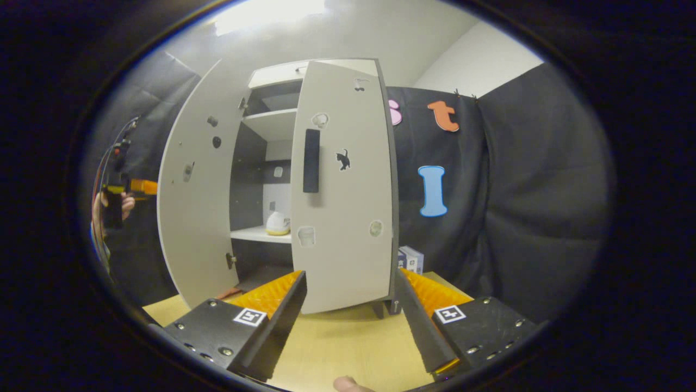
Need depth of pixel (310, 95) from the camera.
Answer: 340 millimetres
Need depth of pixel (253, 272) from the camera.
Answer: 533 millimetres
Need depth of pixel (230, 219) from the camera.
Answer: 458 millimetres
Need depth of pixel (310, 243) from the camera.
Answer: 331 millimetres
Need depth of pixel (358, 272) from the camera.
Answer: 380 millimetres
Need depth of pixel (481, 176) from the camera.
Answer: 844 millimetres
